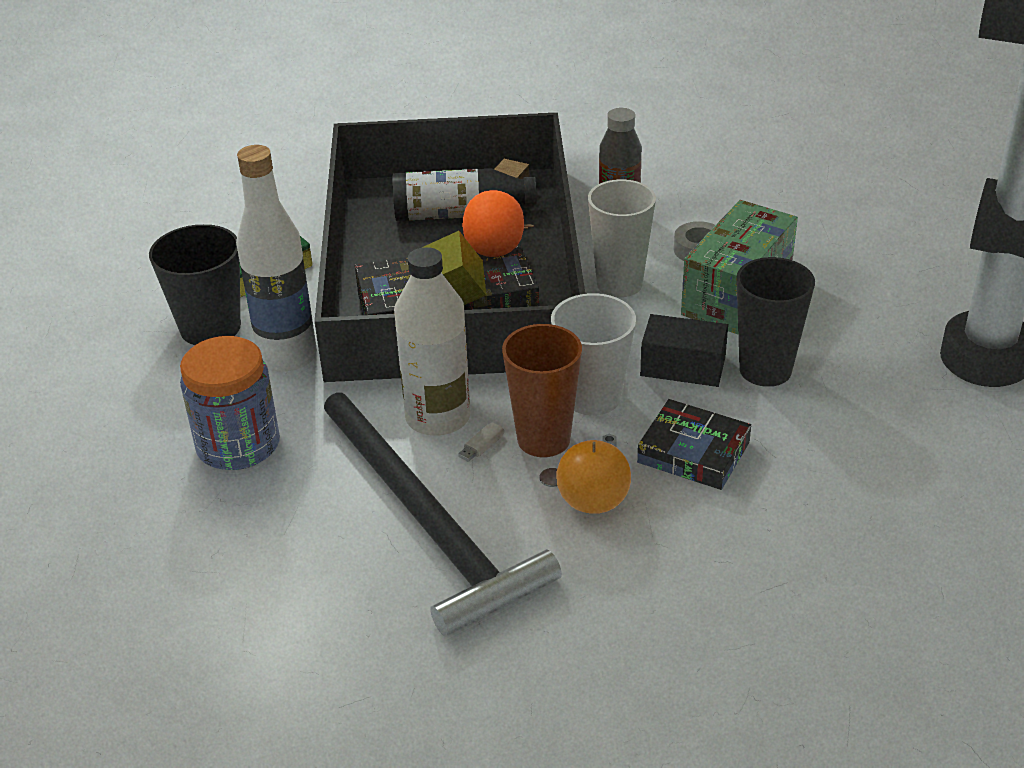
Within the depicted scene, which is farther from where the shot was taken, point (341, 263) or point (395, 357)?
point (341, 263)

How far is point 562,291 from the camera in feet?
4.855

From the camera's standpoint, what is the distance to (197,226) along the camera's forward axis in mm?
1422

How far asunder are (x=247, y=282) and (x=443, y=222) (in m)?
0.318

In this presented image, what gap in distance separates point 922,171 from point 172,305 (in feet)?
2.870

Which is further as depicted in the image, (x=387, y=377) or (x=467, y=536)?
(x=387, y=377)

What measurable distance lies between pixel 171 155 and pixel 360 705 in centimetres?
88.9

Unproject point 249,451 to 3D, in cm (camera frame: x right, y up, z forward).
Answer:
(-23.8, -6.1, 127.0)

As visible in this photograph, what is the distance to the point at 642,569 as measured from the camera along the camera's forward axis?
117.8 centimetres

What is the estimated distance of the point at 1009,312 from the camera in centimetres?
130.6

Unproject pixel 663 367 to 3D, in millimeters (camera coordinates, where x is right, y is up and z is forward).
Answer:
(147, 16, 1358)

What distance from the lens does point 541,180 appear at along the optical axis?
1651 mm

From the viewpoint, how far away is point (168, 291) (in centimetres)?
138.4

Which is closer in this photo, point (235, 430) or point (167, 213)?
point (235, 430)

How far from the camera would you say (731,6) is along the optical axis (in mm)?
2003

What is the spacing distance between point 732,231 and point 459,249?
0.936 feet

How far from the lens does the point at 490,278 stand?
1.433 meters
